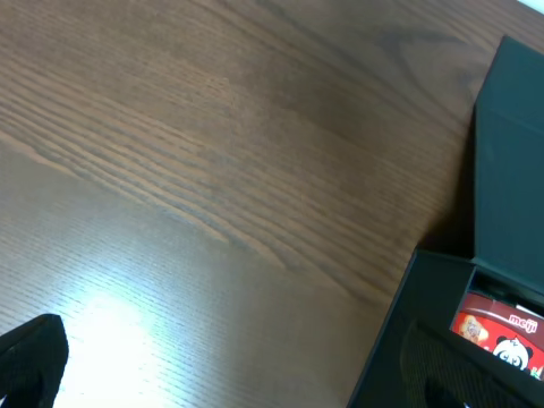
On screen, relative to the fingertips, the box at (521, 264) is higher.
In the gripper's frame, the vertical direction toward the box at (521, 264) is down.
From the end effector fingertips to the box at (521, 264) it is 32.0 cm.
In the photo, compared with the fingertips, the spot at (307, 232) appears higher.
